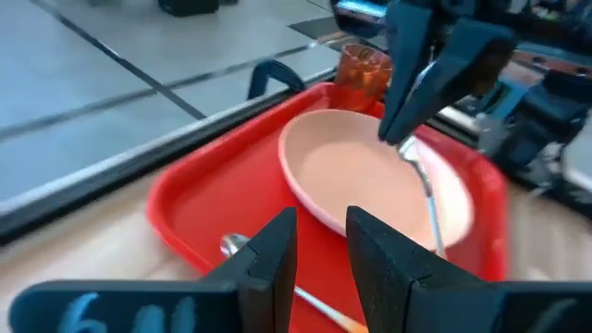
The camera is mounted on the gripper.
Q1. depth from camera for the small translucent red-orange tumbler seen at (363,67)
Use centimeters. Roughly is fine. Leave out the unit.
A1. 45

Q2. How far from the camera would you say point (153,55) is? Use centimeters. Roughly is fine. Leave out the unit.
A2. 230

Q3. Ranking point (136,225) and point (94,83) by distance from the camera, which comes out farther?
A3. point (94,83)

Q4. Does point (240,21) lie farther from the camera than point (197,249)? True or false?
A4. True

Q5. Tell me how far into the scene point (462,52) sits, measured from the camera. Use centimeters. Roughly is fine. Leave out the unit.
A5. 17

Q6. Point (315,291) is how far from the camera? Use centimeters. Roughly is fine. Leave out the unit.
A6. 27

